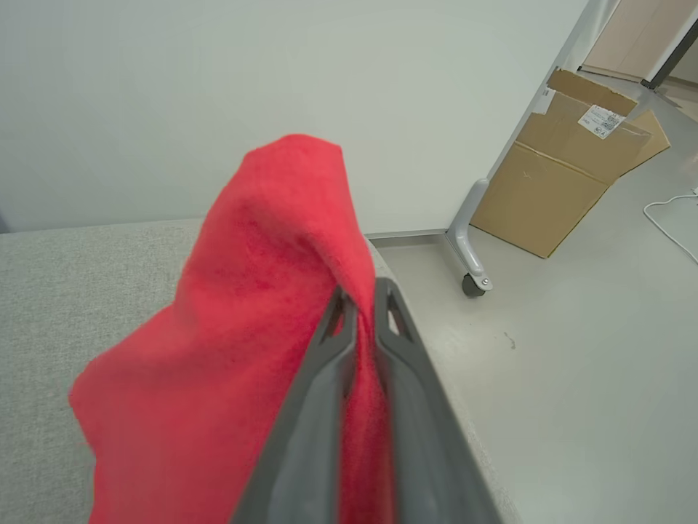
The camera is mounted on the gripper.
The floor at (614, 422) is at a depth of 0.783 meters.
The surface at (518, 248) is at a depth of 1.143 meters.
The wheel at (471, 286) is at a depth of 0.935 meters.
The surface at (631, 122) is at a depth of 0.800 meters.
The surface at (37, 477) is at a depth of 0.206 meters.
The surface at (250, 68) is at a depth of 0.515 meters.
